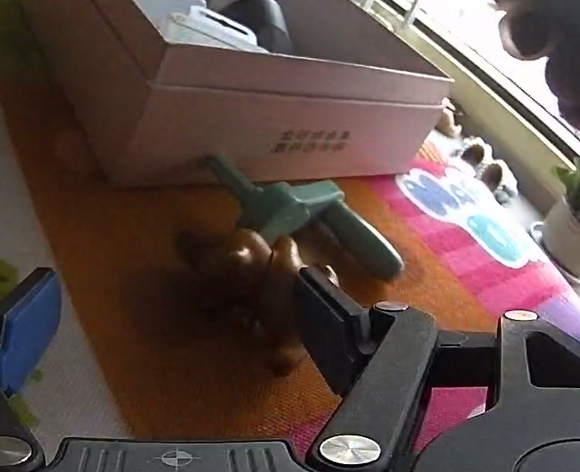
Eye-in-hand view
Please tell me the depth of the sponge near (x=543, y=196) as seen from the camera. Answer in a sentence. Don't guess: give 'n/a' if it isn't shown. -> n/a
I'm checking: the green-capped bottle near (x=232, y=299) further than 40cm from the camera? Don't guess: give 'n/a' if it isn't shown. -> n/a
Which is farther away in this picture, the point at (x=177, y=409) or the pink cardboard box near (x=252, y=97)? Answer in a sentence. Don't guess: give 'n/a' if it isn't shown. -> I'd go with the pink cardboard box near (x=252, y=97).
If I'm looking through this camera, how far away is the brown figurine near (x=244, y=271)? Answer in a sentence. Don't guess: give 'n/a' if it isn't shown. -> Its depth is about 19.5cm.
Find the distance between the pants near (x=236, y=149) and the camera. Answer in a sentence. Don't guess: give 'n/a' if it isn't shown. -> n/a
Could you check if the green toy plane near (x=299, y=215) is closer to the camera than 20cm? Don't guess: give 'n/a' if it isn't shown. -> No
